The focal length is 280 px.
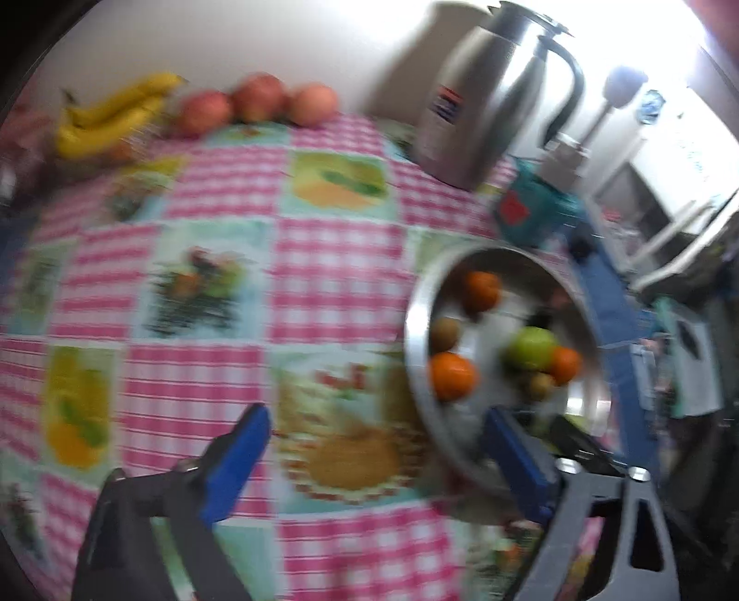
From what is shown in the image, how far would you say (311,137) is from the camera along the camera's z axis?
0.31 meters

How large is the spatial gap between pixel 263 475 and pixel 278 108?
0.43 m

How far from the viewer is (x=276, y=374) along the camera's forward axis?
19.2 centimetres

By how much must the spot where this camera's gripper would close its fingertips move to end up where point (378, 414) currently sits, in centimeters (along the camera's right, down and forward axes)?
(0.3, 3.0, 6.9)

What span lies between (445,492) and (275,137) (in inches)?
16.83

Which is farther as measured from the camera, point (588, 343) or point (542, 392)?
point (588, 343)

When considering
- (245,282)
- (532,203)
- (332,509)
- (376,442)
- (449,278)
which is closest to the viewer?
(332,509)

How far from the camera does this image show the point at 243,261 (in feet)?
0.72

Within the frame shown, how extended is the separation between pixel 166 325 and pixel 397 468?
20.9 centimetres

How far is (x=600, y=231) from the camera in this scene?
47.3 centimetres

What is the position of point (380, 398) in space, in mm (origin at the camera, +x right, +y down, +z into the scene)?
(5, 54, 205)

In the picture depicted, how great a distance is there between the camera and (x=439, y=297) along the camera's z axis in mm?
232

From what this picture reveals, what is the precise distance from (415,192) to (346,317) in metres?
0.18

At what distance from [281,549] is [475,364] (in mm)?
214

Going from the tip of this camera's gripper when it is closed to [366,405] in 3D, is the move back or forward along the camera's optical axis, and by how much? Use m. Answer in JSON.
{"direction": "forward", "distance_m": 0.069}

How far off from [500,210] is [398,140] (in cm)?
18.3

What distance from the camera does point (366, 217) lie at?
0.27 metres

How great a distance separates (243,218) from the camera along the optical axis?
234 mm

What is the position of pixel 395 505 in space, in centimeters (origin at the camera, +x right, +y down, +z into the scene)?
(1.5, 12.8, 17.4)

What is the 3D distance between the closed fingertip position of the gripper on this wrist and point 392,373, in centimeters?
8.5

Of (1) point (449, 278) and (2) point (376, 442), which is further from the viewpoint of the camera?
(1) point (449, 278)

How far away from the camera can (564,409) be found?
24.0 centimetres

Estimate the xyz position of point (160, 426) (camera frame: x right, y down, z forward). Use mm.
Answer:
(-154, 73, 153)

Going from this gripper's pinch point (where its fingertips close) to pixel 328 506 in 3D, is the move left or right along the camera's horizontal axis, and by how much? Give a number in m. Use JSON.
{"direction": "left", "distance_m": 0.031}

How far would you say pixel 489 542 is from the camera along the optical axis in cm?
16.6

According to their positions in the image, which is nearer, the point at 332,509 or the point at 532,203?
the point at 332,509

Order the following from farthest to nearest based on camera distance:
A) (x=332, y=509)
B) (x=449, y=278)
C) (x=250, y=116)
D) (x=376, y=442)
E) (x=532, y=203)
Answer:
(x=250, y=116) → (x=532, y=203) → (x=449, y=278) → (x=376, y=442) → (x=332, y=509)
